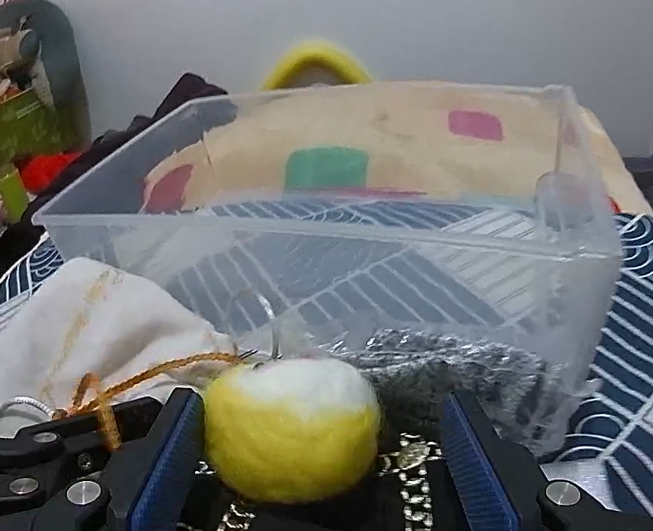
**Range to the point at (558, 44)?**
Roughly 1302 mm from the viewpoint.

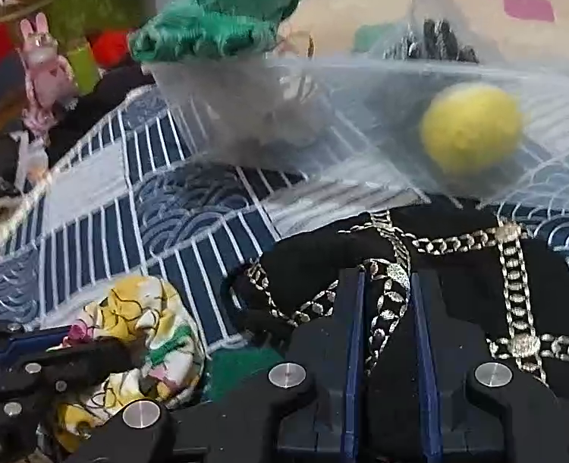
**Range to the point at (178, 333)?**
Roughly 195 mm from the viewpoint.

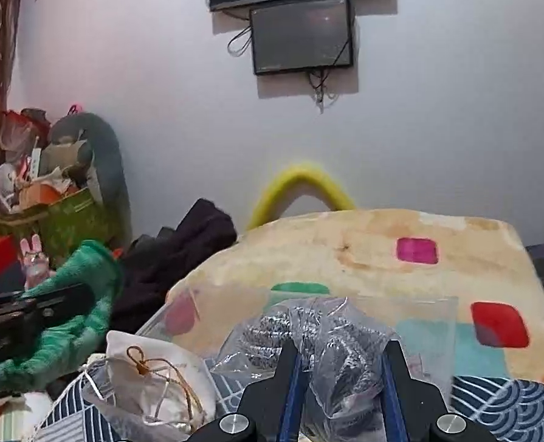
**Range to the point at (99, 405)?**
Roughly 238 mm from the viewpoint.

